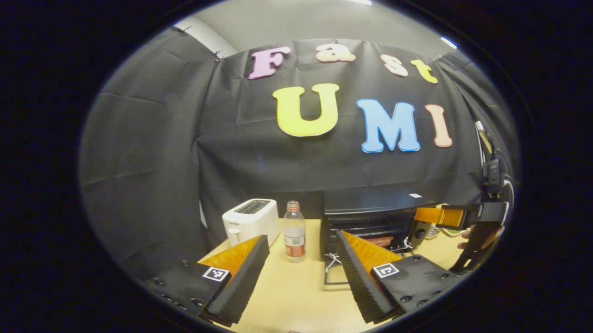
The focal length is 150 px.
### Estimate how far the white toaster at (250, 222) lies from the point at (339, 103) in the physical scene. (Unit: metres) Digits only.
0.737

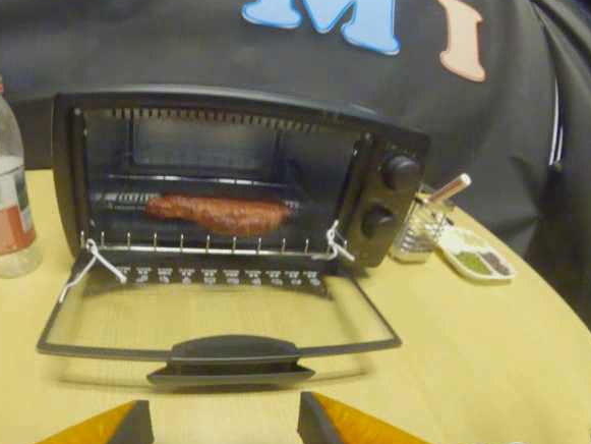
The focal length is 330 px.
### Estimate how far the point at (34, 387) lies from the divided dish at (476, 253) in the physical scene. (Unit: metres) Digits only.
0.645

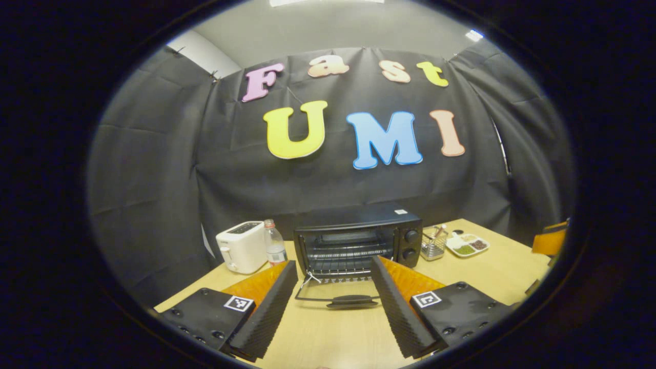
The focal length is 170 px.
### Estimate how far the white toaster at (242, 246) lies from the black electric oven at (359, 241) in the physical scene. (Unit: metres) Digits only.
0.438

